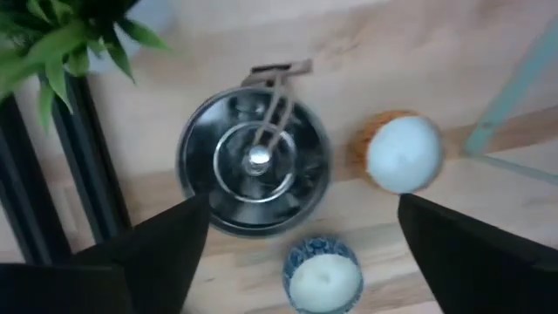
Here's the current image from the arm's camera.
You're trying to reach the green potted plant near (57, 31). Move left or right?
left
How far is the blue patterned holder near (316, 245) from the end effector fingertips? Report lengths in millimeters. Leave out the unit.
144
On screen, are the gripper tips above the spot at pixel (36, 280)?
yes
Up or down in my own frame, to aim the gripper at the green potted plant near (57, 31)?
up
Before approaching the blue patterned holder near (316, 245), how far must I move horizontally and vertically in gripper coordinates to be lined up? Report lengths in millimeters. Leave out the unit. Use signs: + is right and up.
20, -95
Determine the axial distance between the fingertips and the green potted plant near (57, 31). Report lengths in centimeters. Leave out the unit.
2.4
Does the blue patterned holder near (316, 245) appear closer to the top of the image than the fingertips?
no
